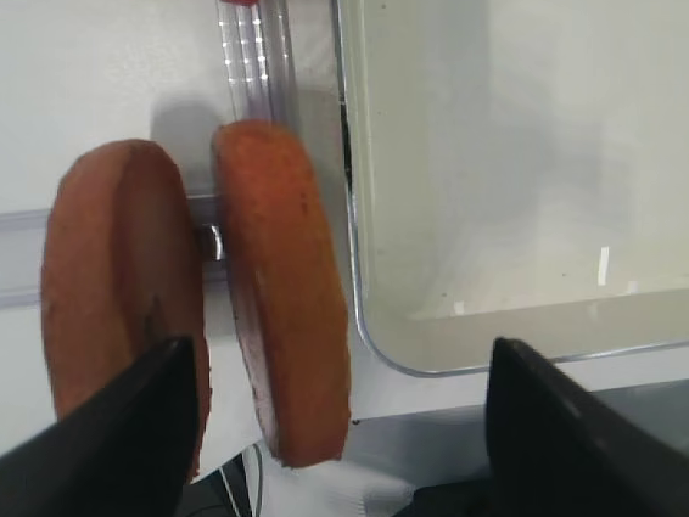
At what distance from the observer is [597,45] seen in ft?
0.654

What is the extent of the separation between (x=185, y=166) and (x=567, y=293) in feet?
0.505

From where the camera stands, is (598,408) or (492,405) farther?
(492,405)

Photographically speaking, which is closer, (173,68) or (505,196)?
(173,68)

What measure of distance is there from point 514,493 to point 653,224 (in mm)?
159

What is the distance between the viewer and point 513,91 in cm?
20.3

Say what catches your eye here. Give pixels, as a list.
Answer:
- clear holder [252,44]

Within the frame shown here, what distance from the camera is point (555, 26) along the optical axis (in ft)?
0.642

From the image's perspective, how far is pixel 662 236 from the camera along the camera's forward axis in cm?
23.1

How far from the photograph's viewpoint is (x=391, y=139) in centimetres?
20.6

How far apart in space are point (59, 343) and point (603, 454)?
0.098 m

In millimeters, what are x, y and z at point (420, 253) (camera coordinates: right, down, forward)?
(29, -2, 225)

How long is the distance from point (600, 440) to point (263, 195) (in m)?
0.078

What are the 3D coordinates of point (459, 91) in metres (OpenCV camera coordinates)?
(0.039, -0.057, 0.201)

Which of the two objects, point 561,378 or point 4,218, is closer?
point 561,378

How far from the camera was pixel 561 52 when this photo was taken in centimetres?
19.9

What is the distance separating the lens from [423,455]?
539mm

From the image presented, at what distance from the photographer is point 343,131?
0.665ft
